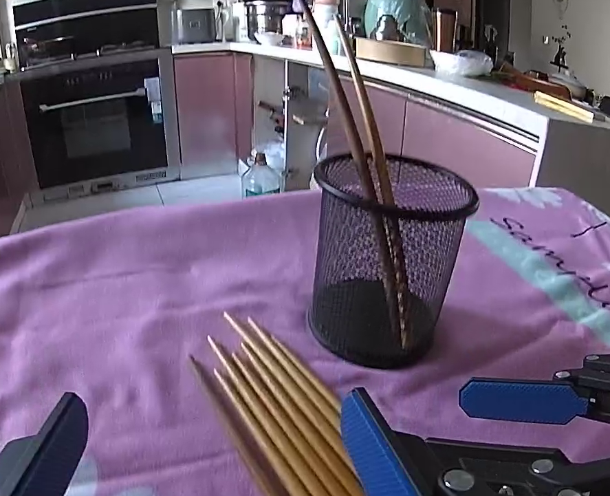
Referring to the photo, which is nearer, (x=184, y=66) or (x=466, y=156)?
(x=466, y=156)

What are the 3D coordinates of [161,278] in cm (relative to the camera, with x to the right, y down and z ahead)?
(-9.8, 2.1, 27.8)

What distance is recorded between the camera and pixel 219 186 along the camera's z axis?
7.373 ft

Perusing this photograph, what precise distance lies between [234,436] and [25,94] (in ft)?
7.222

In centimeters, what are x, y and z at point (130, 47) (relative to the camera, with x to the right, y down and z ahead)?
(-88.8, -111.9, 198.8)

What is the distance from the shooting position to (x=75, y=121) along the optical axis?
6.210 feet

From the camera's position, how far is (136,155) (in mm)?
2140

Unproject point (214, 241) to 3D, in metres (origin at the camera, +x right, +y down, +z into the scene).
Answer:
(-0.069, -0.005, 0.322)

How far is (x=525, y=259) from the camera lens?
349 millimetres

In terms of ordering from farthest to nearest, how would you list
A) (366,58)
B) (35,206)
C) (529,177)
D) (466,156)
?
1. (35,206)
2. (366,58)
3. (466,156)
4. (529,177)

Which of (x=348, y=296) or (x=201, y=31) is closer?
(x=348, y=296)

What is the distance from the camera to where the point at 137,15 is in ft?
6.907

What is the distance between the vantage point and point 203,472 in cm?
15.9

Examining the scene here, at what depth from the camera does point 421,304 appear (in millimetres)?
212

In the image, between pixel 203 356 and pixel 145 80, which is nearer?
pixel 203 356

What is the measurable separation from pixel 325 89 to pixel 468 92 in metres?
0.759

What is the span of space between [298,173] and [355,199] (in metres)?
1.679

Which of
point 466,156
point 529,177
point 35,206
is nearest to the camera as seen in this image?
point 529,177

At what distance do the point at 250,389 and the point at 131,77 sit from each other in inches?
84.30

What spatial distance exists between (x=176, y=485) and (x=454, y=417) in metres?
0.139

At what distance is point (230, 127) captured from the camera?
231.2 cm

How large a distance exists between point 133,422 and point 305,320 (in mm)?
119

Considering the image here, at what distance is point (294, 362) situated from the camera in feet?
0.730
